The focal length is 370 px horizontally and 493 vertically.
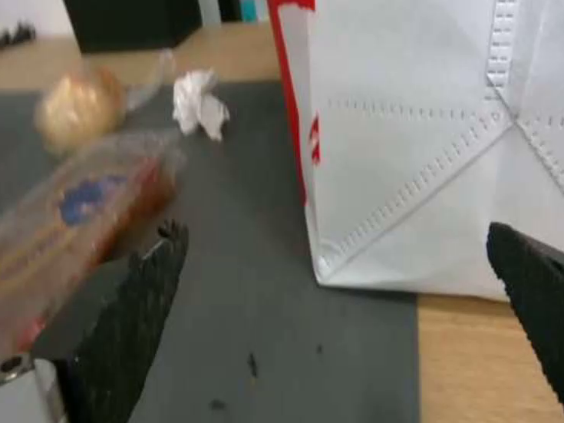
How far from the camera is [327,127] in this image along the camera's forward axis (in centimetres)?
21.0

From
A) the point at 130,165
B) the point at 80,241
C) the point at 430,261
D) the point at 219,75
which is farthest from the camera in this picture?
the point at 219,75

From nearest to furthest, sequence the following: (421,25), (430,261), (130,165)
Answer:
1. (421,25)
2. (430,261)
3. (130,165)

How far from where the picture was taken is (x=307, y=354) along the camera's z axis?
8.61 inches

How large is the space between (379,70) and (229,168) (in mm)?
209

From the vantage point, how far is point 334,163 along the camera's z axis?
215mm

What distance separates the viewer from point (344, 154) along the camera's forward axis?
0.211m

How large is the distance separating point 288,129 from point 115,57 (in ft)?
1.476

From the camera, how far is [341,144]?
0.209 m

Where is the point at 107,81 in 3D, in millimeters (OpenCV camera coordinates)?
(-204, -114, 463)

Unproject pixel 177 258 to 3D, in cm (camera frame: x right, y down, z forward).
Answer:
(-3.1, 1.1, 11.5)

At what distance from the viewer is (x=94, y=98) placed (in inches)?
17.40

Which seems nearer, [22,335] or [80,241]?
[22,335]

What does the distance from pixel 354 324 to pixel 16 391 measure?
18.8 centimetres

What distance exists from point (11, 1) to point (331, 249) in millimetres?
982

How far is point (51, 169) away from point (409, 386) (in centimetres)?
39.7

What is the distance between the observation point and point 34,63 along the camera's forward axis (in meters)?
0.745

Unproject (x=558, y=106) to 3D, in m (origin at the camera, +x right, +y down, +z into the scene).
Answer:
(0.124, -0.036, 0.159)

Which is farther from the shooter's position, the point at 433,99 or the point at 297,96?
the point at 297,96

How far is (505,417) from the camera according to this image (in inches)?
6.95

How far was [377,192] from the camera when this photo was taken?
8.22 inches

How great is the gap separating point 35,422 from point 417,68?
0.573 ft
